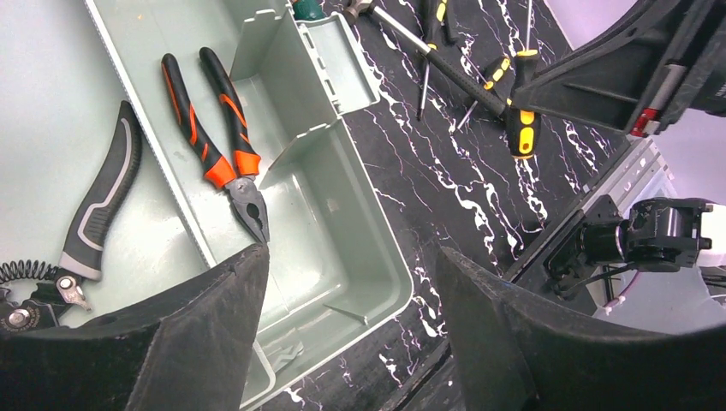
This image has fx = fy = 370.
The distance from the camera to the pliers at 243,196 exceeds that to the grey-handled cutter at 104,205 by 0.145 m.
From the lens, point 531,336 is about 0.071 m away.
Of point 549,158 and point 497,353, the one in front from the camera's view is point 497,353.
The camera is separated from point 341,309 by 0.332 m.
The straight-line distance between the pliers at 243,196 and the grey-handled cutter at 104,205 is 0.150 m.
